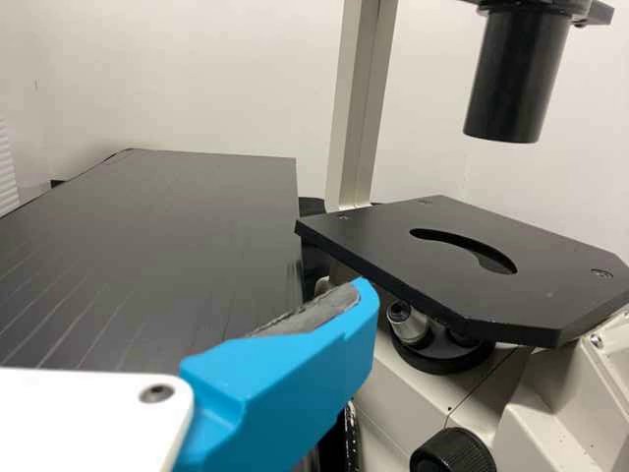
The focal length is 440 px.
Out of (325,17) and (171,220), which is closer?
(171,220)

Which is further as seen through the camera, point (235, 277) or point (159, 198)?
point (159, 198)

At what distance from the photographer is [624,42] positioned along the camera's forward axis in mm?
873

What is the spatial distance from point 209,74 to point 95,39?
249mm

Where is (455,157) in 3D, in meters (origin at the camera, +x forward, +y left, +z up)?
(1.040, -0.331, 0.181)

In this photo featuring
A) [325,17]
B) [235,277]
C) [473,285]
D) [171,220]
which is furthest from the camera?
[325,17]

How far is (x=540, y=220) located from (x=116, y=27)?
102.4 cm

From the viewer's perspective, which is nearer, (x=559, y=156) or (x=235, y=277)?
(x=235, y=277)

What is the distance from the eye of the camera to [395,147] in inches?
40.66

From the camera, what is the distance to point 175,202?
1.613 ft

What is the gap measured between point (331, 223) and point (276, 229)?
101 millimetres

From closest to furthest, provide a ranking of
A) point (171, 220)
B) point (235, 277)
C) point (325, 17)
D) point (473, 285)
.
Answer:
1. point (473, 285)
2. point (235, 277)
3. point (171, 220)
4. point (325, 17)

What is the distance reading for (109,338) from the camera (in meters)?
0.257

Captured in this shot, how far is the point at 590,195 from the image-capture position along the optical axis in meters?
0.995

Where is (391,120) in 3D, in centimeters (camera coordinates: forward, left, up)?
(101.1, -17.6, 26.2)

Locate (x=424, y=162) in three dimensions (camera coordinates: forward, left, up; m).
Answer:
(1.045, -0.259, 0.171)

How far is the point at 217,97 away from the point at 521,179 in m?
0.698

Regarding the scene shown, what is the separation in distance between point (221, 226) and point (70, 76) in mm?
785

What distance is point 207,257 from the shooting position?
0.368 m

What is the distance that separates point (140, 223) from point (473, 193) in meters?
0.782

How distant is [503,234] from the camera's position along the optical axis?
364 millimetres

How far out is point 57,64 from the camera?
97.3cm

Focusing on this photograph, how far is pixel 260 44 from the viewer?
0.951m
